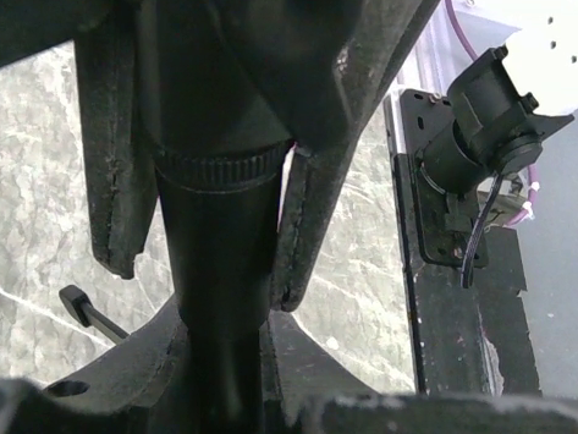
**Question:** 600 mm: is the spot at pixel (537, 109) farther than that from the camera?
**Answer:** no

**Question:** Which is closer to where the photo was taken from, the spot at pixel (469, 165) or the spot at pixel (182, 269)? Tell me briefly.
**Answer:** Closer: the spot at pixel (182, 269)

**Question:** Of the two, the spot at pixel (104, 130) and the spot at pixel (44, 219), which one is farther back? Answer in a sentence.
**Answer:** The farther one is the spot at pixel (44, 219).

**Question:** How far is the spot at pixel (44, 219) located from the spot at pixel (221, 268)? Measure in millimeters. Answer in a sentence.
**Answer:** That's roughly 360 mm.

**Question:** Depth ordering question: the spot at pixel (38, 357) in front of the spot at pixel (221, 268) relative to the camera?
**Answer:** no

**Question:** Could you work out the distance between the spot at pixel (469, 165) and the spot at pixel (537, 109)? Measure in millimeters. Tell me briefly.
**Answer:** Close to 92 mm.

